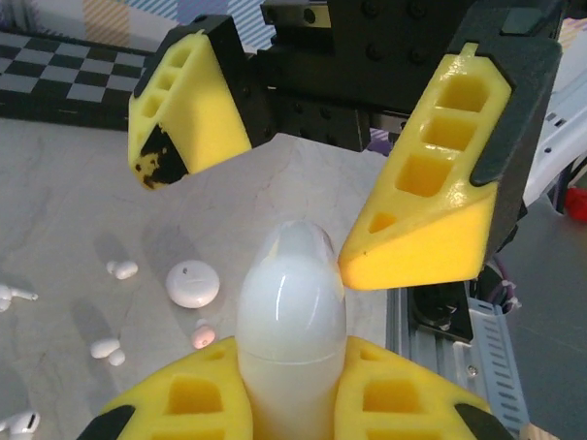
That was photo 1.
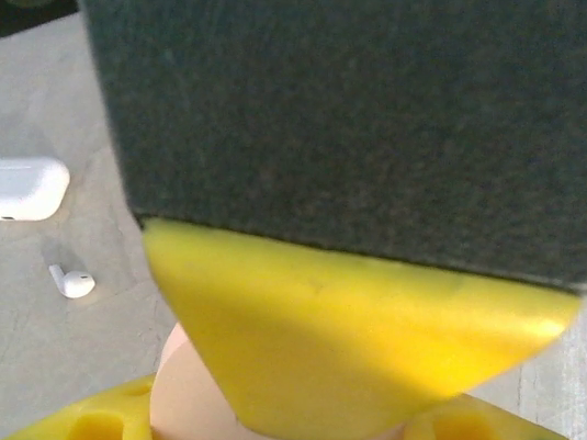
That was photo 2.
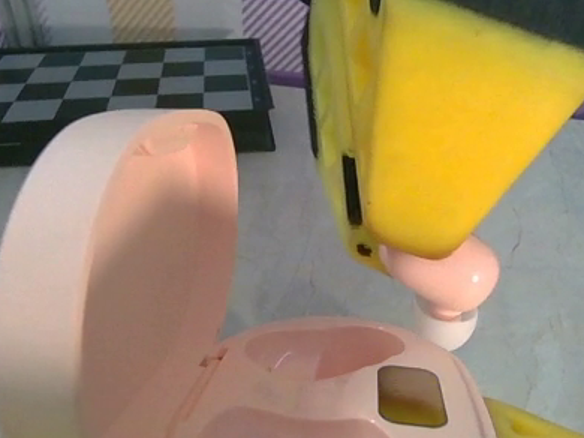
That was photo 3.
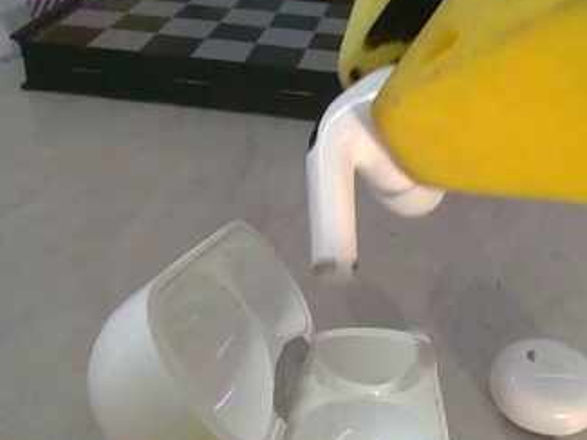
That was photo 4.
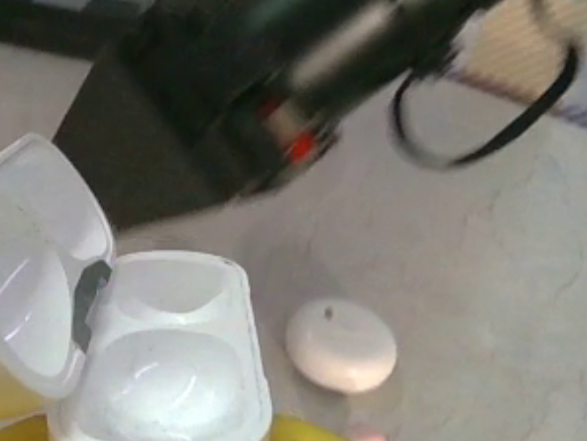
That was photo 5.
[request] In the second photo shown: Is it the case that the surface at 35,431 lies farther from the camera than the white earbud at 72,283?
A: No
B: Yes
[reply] A
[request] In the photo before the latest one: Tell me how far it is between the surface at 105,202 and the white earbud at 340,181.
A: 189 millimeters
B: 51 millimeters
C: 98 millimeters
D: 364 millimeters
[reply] D
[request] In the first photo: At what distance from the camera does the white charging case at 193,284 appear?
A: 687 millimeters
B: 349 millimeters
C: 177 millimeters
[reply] B
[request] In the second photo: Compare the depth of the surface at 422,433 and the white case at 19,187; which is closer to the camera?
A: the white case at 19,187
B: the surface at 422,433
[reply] B
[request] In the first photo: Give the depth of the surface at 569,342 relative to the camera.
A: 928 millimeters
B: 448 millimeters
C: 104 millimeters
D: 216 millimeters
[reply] B
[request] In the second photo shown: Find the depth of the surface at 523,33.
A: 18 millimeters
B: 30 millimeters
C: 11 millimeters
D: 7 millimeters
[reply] B
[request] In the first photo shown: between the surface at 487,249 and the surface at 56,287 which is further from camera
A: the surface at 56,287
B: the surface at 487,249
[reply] A
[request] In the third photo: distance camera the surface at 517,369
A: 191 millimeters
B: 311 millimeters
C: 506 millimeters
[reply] B
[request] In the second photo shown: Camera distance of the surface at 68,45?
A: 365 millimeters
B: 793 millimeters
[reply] A
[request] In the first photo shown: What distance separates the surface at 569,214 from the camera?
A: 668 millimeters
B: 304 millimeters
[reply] A
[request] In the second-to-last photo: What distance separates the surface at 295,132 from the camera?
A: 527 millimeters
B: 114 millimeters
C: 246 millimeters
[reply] A
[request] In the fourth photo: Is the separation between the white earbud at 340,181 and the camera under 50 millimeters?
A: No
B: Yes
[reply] A
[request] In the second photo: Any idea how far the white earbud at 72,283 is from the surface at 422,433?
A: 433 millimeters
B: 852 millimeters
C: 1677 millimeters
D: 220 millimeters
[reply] D
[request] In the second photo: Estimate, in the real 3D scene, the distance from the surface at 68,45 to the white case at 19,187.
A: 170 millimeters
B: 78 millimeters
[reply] A
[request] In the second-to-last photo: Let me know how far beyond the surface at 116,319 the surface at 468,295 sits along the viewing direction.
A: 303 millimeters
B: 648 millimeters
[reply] A
